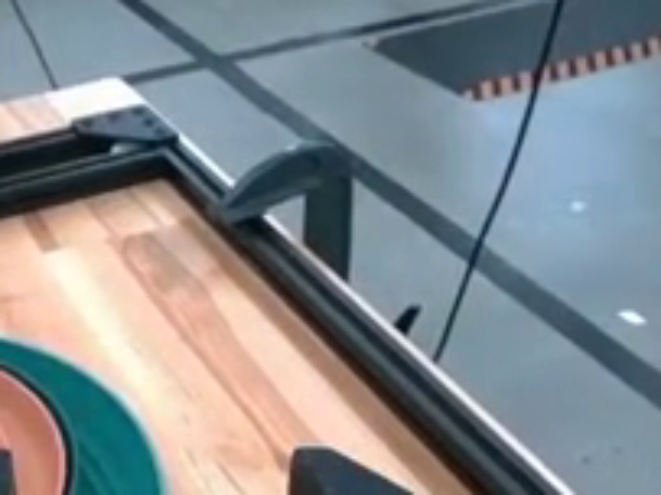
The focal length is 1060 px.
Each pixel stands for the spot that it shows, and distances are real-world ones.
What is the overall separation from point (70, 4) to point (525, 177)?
5.138 feet

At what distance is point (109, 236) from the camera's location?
0.659 meters

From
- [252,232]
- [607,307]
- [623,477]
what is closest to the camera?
[252,232]

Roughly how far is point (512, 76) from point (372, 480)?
2833 millimetres

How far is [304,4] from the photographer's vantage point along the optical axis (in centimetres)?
324.9

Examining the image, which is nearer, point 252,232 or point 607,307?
point 252,232

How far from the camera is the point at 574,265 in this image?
215.2cm

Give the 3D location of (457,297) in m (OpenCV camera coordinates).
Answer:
(0.212, 0.092, 1.991)

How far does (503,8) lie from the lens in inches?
129.15

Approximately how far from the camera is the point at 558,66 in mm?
2955

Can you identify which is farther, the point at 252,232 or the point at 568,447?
the point at 568,447

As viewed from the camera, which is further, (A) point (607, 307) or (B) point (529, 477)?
(A) point (607, 307)

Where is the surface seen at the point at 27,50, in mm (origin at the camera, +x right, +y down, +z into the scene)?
(-865, -571, 2939)

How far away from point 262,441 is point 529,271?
1669 millimetres

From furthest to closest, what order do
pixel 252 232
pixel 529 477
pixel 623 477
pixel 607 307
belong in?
pixel 607 307
pixel 623 477
pixel 252 232
pixel 529 477

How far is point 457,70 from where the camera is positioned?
2.891 meters

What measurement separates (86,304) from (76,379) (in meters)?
0.124

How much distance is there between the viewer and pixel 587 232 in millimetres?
2258

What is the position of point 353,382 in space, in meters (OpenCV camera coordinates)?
(0.009, 0.069, 0.554)

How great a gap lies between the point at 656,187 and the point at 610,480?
0.937 m

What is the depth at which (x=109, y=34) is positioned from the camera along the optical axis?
302.8cm

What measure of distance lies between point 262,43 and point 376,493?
9.756 ft

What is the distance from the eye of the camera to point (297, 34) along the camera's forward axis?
305.4cm
